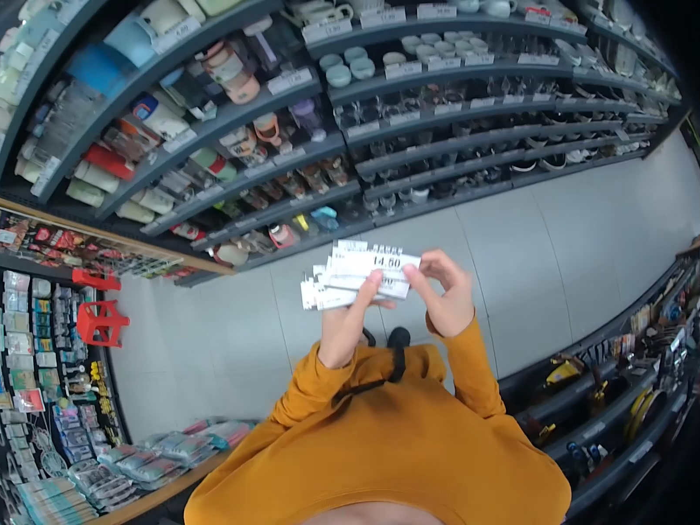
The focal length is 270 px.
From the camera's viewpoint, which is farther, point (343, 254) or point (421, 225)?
point (421, 225)

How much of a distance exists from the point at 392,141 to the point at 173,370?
2.237 metres

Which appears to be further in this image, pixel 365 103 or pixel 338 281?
pixel 365 103

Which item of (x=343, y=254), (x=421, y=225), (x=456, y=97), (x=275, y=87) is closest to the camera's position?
(x=343, y=254)

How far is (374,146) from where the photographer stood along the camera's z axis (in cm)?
91.6

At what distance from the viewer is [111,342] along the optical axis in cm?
181.4

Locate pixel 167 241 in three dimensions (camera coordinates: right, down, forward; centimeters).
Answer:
(-94.8, -11.7, 117.0)

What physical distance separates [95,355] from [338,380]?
10.063 feet

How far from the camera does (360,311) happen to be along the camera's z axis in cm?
29.4

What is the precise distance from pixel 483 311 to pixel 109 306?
321.9 centimetres

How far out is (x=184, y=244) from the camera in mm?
1204

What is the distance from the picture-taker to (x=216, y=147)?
681mm

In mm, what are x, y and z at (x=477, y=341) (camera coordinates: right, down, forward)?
(166, 98, 305)

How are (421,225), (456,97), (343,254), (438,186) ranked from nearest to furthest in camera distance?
(343,254)
(456,97)
(438,186)
(421,225)

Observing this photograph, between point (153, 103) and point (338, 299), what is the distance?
0.634 metres

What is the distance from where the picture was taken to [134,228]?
833 mm

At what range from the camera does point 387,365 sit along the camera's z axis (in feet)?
1.876

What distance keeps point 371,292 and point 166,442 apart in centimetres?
139.8

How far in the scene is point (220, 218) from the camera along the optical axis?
1098mm

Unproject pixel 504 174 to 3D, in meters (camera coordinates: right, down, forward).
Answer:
(0.918, -0.507, 1.319)

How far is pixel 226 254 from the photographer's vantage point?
1.354 metres

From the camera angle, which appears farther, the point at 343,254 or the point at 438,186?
the point at 438,186

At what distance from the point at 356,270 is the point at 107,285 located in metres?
2.947
